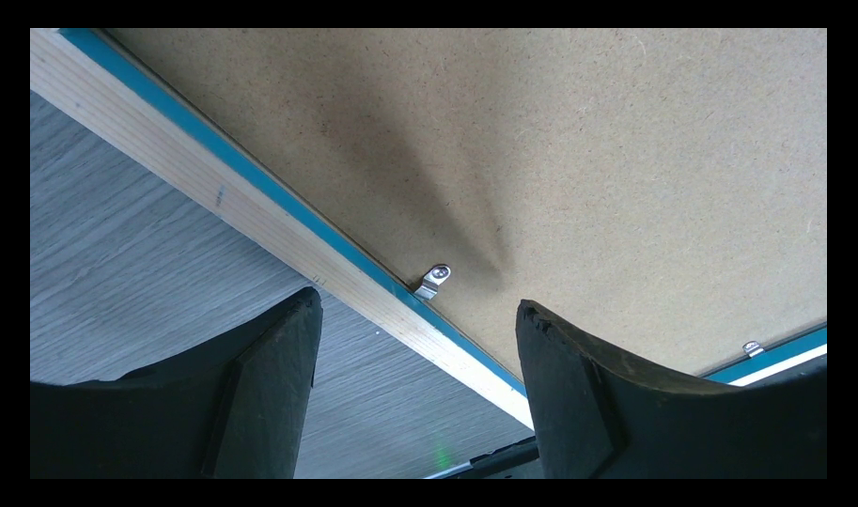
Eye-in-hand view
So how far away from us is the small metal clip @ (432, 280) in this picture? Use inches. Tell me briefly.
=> Looks like 6.2 inches.
